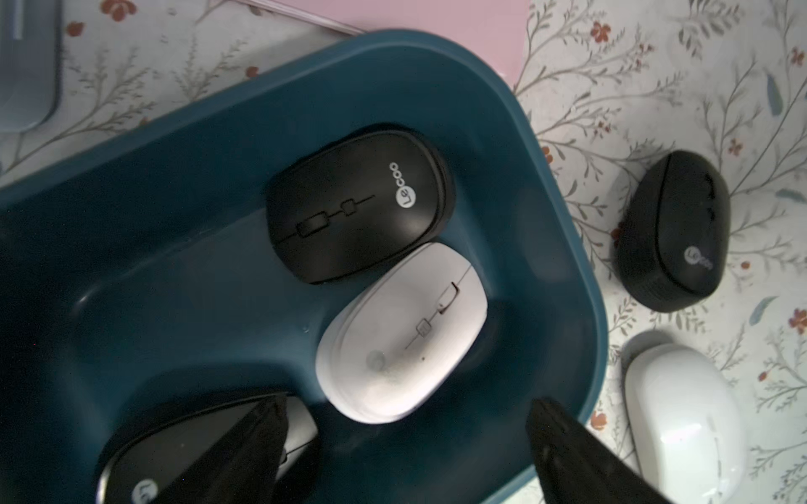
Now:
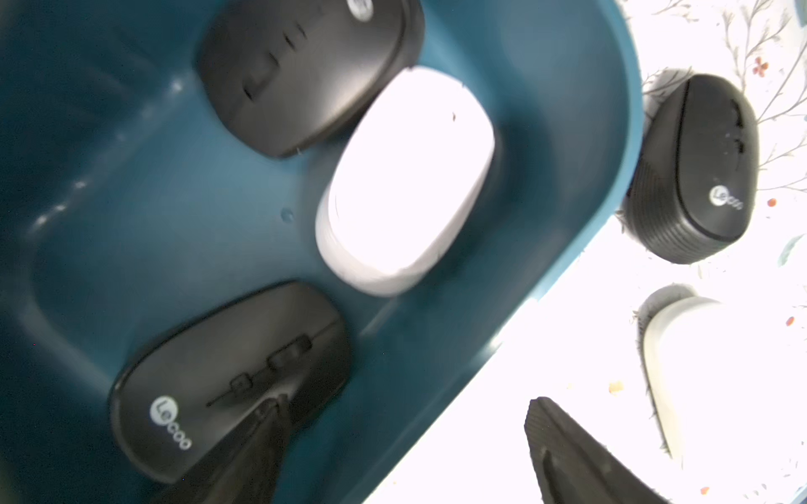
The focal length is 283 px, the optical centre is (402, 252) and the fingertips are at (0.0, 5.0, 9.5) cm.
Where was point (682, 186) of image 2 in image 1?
[661, 245]
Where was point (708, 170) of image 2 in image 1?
[684, 234]
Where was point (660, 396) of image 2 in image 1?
[639, 433]
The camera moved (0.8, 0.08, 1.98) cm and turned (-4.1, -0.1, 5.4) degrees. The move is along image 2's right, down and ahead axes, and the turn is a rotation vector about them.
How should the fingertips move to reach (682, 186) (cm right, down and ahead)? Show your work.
In image 1: (661, 245)
Lens distortion: small
With the camera's turn undone = (661, 245) rotated by (4.1, 0.1, -5.4) degrees = (661, 200)
Disparity in x = 661 - 682 = -21 px
Pixels from centre = 661 - 402 = 259 px
Depth = (focal length * move right - pixels from centre * move ahead) / disparity = (283 * 0.8 - 259 * 1.98) / (-21) = (226.4 - 512.82) / (-21) = -286.42 / (-21) = 13.6 cm
Right of the camera ≈ 13.5 cm
Down from the camera ≈ -3.0 cm
From the fingertips = (right, down, depth) - fingertips = (13.5, -3.0, 13.6) - (0.0, 5.0, 9.5) = (13.5, -8.0, 4.1) cm
Between the fingers? no
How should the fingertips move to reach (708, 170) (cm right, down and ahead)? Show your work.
In image 1: (684, 234)
Lens distortion: small
With the camera's turn undone = (684, 234) rotated by (4.1, 0.1, -5.4) degrees = (684, 187)
Disparity in x = 684 - 708 = -24 px
Pixels from centre = 684 - 402 = 282 px
Depth = (focal length * move right - pixels from centre * move ahead) / disparity = (283 * 0.8 - 282 * 1.98) / (-24) = (226.4 - 558.36) / (-24) = -331.96 / (-24) = 13.8 cm
Right of the camera ≈ 15.0 cm
Down from the camera ≈ -3.8 cm
From the fingertips = (right, down, depth) - fingertips = (15.0, -3.8, 13.8) - (0.0, 5.0, 9.5) = (15.0, -8.8, 4.3) cm
Between the fingers? no
